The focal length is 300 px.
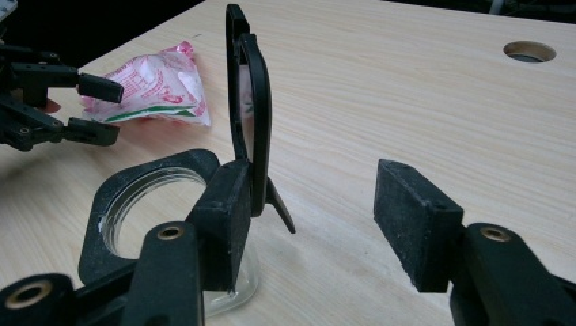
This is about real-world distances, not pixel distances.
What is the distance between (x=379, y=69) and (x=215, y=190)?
0.325 meters

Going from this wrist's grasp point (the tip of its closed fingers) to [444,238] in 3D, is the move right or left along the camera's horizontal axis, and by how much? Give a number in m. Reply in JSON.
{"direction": "right", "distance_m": 0.029}

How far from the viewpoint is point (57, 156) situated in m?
0.325

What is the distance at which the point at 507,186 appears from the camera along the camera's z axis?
8.92 inches

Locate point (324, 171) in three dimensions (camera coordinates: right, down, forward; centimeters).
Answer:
(3.2, 0.8, 26.1)

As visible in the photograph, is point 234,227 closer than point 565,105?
Yes

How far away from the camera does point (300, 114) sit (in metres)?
0.316

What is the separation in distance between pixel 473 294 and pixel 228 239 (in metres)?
0.056

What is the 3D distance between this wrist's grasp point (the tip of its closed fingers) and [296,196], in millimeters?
137

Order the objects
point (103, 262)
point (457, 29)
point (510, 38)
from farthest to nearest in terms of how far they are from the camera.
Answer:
1. point (457, 29)
2. point (510, 38)
3. point (103, 262)

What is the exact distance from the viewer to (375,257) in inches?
8.06

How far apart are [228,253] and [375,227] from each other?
0.170 m

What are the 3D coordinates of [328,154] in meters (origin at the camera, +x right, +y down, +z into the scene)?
(0.037, -0.008, 0.274)

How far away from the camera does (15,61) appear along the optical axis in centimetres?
26.5

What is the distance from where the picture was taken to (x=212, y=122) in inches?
12.88

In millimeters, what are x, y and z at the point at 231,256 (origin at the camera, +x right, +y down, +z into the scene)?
(-14, 23, 73)

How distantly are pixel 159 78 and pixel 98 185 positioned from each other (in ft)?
0.412

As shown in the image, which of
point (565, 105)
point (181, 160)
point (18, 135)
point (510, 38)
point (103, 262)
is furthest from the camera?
point (510, 38)

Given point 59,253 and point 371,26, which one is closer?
point 59,253

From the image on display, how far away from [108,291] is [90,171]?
291 millimetres

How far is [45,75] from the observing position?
275 mm

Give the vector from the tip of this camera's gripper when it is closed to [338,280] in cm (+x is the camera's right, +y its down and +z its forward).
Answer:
(2.6, 7.3, 8.5)

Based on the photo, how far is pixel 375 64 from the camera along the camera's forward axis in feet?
1.184

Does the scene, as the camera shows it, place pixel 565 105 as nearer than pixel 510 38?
Yes

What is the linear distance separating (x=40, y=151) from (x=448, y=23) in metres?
0.540

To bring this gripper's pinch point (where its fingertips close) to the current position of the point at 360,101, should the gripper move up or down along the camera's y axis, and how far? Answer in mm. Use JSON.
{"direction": "up", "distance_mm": 73}

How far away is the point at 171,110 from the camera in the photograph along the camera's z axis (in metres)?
0.295
